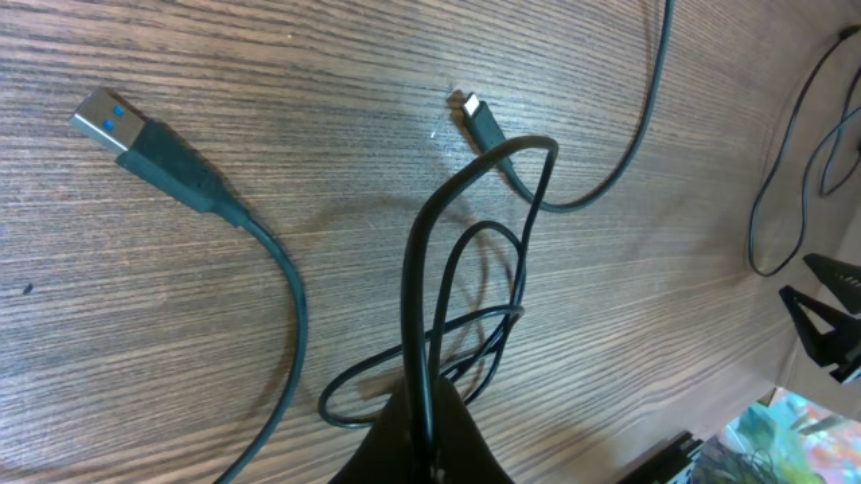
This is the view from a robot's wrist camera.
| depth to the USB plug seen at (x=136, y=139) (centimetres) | 11.1 |
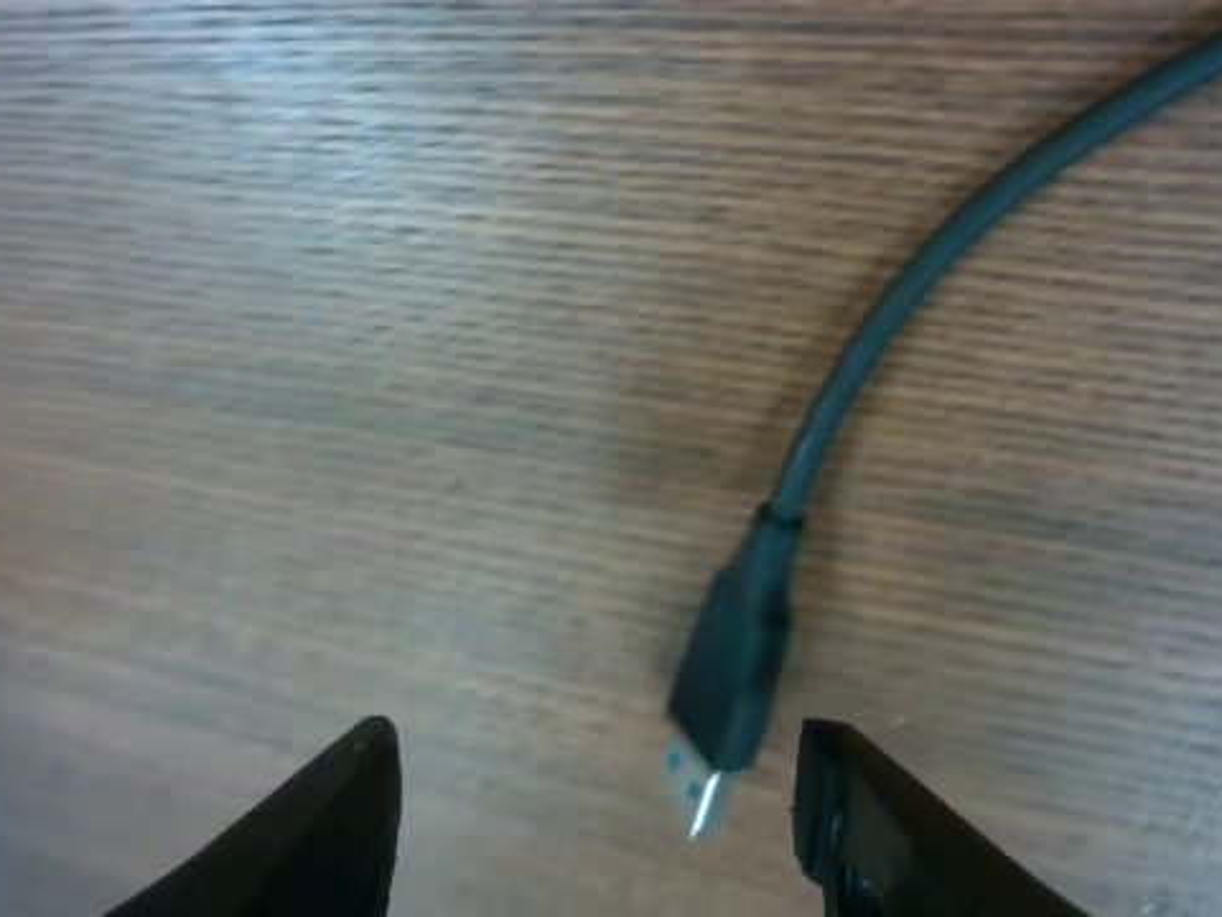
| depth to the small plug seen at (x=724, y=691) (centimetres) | 12.0 |
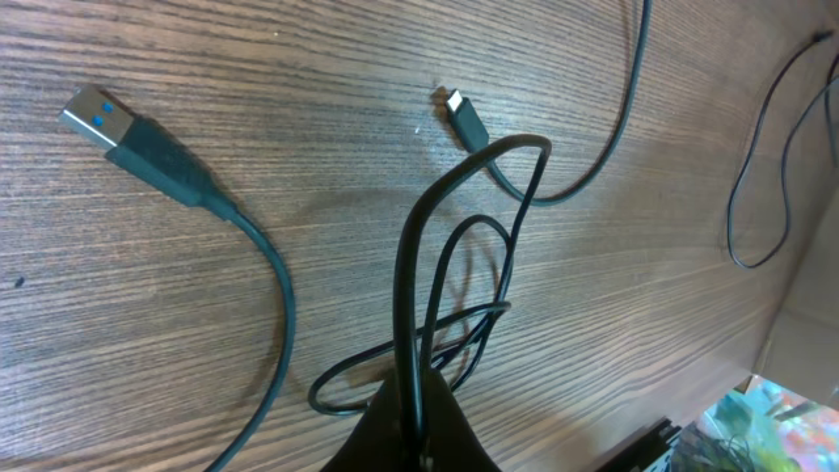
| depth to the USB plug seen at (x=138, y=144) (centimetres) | 11.2 |
